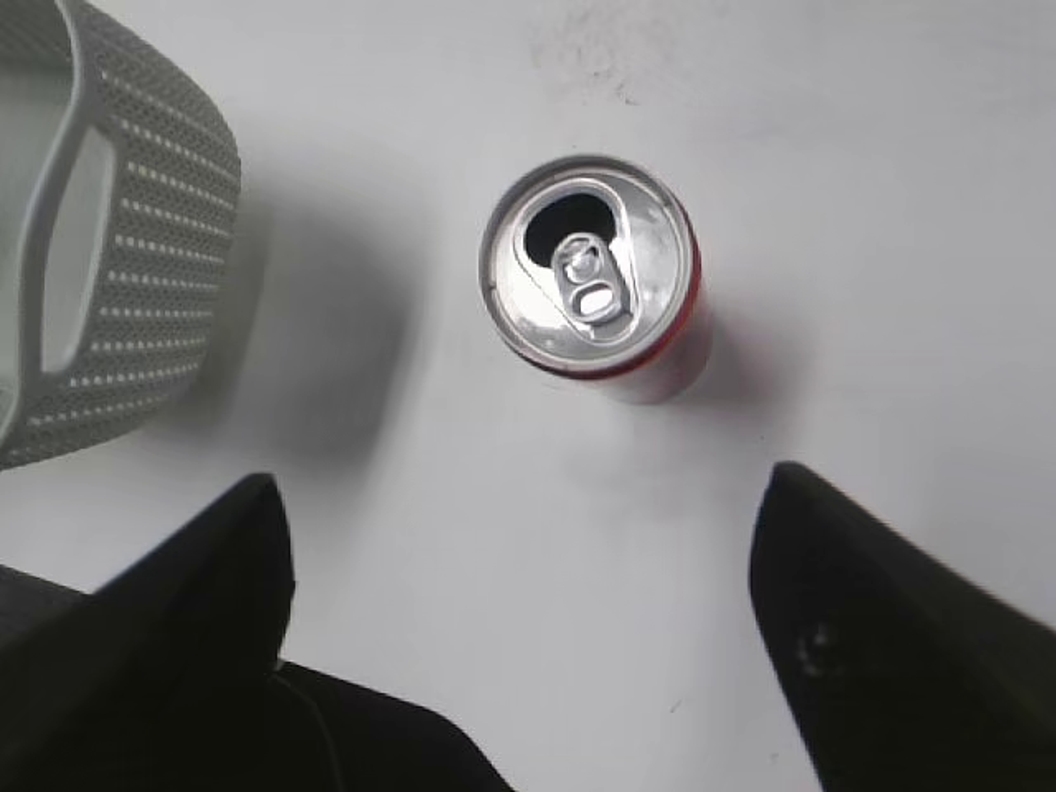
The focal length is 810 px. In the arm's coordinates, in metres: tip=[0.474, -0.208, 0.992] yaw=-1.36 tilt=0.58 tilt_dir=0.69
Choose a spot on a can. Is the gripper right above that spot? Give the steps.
Can: at (591, 279)
Where the gripper would land: (659, 470)
Error right in the image ~ 0.001 m
Error up in the image ~ 0.049 m
Image right, in the arm's axes = (cos(yaw), sin(yaw)) = (cos(-1.36), sin(-1.36)) = (0.209, -0.978)
Image up, in the arm's axes = (-sin(yaw), cos(yaw)) = (0.978, 0.209)
Move = error right * image right + error up * image up = 0.001 * (0.209, -0.978) + 0.049 * (0.978, 0.209) = (0.048, 0.009) m
Target = tip + move = (0.474, -0.208) + (0.048, 0.009) = (0.522, -0.199) m
Distance to move = sqrt(0.048**2 + 0.009**2) = 0.049 m
Lined up (within 0.02 m)? 0.049 >= 0.02, so no
